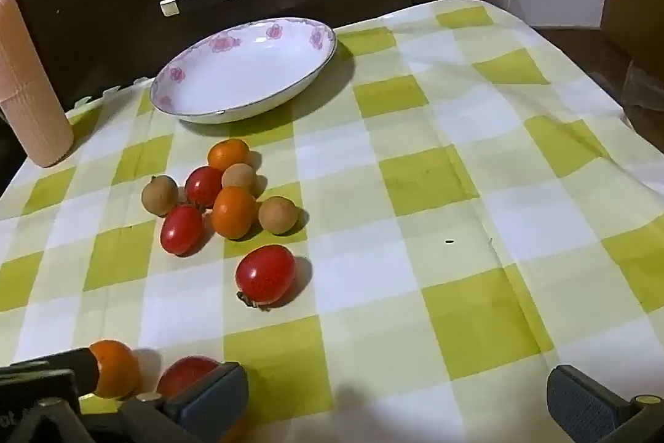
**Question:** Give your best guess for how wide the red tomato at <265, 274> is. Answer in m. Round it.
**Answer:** 0.03 m

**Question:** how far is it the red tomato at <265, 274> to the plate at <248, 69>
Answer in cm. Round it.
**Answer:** 29 cm

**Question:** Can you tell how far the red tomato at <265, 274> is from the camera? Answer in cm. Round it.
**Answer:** 24 cm

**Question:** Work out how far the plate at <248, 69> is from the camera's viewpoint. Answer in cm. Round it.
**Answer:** 43 cm

